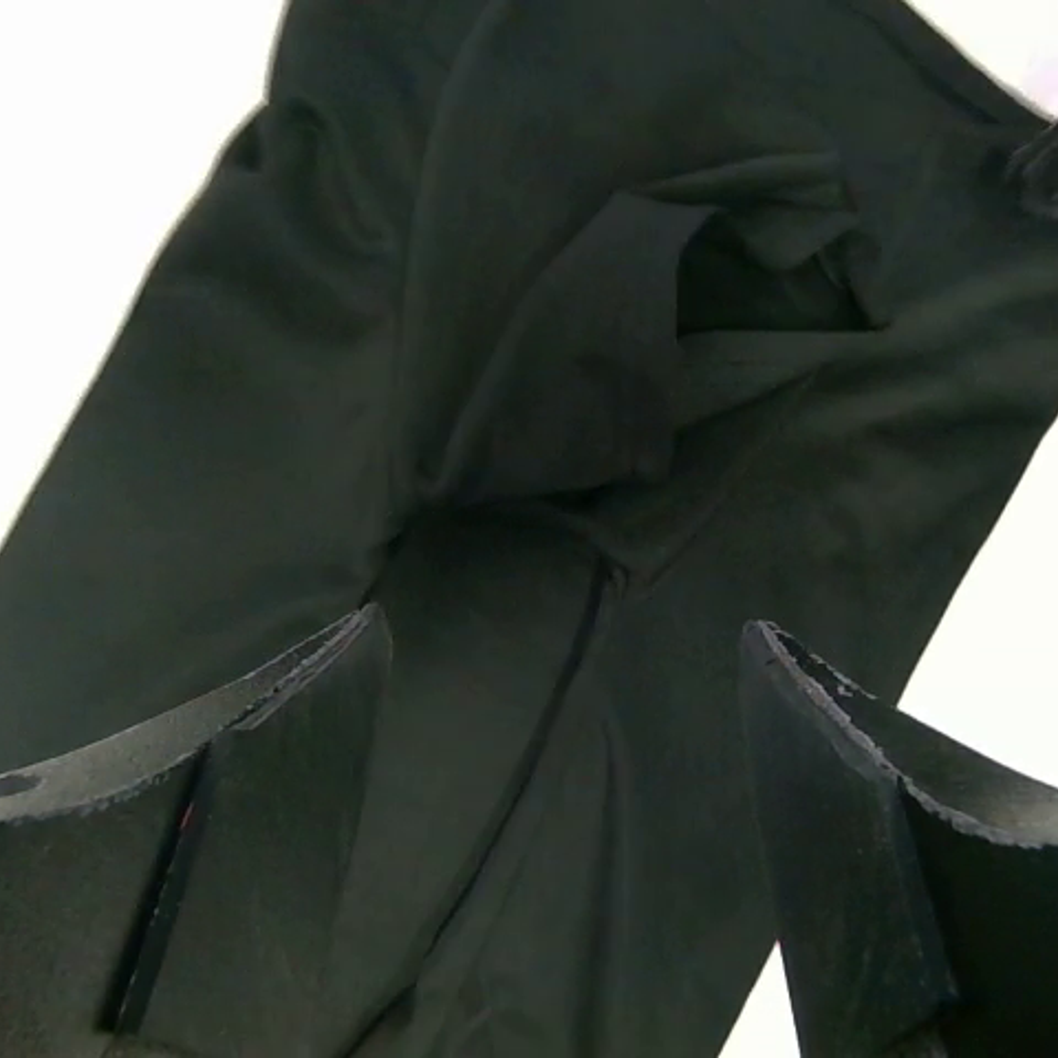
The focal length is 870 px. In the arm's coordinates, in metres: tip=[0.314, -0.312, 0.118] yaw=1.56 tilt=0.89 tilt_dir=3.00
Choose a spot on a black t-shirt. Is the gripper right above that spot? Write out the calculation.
Black t-shirt: at (556, 287)
Where the gripper would land: (522, 597)
Gap right in the image: about 0.006 m
Gap up in the image: about 0.083 m
Image right, in the arm's axes = (cos(yaw), sin(yaw)) = (cos(1.56), sin(1.56)) = (0.011, 1.000)
Image up, in the arm's axes = (-sin(yaw), cos(yaw)) = (-1.000, 0.011)
Move = gap right * image right + gap up * image up = 0.006 * (0.011, 1.000) + 0.083 * (-1.000, 0.011) = (-0.083, 0.007) m
Goal = tip + move = (0.314, -0.312) + (-0.083, 0.007) = (0.231, -0.305) m
Distance to move = sqrt((-0.083)^2 + 0.007^2) = 0.083 m
Lined up (within 0.02 m)? 0.083 >= 0.02, so no
